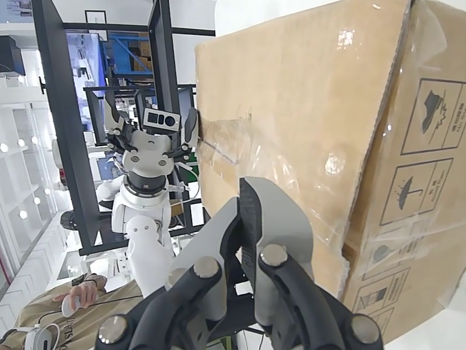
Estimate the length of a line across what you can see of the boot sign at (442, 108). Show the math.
Actual size: about 3.3 cm
Opposite edges: (430, 151), (450, 80)
Size in pixels = sqrt((450 - 430)^2 + (151 - 80)^2) = 74 px
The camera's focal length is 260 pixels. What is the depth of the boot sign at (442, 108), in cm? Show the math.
Depth = focal length * actual size / size in pixels = 260 * 3.3 / 74 = 11.6 cm
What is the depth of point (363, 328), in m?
0.07
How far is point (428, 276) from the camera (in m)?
0.19
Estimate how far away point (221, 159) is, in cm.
28.2
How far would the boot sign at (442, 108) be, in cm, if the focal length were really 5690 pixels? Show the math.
Depth = focal length * actual size / size in pixels = 5690 * 3.3 / 74 = 253.7 cm
